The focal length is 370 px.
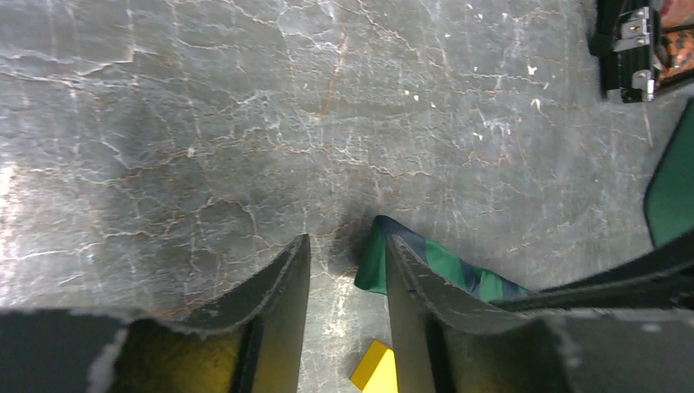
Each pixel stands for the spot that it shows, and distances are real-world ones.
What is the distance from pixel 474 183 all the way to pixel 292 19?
14.8 centimetres

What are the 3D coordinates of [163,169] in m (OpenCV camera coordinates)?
(-0.068, -0.010, 0.136)

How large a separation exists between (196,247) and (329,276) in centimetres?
6.5

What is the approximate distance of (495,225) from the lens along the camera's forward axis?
252 mm

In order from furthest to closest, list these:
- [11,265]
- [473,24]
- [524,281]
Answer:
[524,281] → [473,24] → [11,265]

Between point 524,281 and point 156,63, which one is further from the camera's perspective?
point 524,281

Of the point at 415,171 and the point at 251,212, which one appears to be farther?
the point at 415,171

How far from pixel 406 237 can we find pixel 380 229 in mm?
14

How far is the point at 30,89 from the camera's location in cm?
11.4

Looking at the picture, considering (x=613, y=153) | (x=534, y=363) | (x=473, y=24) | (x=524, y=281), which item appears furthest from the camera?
(x=613, y=153)

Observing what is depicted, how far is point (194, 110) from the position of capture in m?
0.141

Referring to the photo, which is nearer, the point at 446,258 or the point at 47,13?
the point at 47,13

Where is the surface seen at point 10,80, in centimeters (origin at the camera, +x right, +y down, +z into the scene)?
(-10.2, -3.5, 11.2)

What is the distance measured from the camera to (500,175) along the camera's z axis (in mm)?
250

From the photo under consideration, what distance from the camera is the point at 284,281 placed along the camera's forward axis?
0.315 feet

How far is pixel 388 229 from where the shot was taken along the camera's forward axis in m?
0.178

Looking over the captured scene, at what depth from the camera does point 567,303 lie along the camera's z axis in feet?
0.515

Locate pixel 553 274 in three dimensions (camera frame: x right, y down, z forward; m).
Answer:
(0.174, 0.066, 0.303)

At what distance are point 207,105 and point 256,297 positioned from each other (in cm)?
8.9

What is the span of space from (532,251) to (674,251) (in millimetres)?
124

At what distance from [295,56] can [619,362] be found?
0.158m

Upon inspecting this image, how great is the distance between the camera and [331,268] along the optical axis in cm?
18.1

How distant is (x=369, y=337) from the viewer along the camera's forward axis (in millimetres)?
197
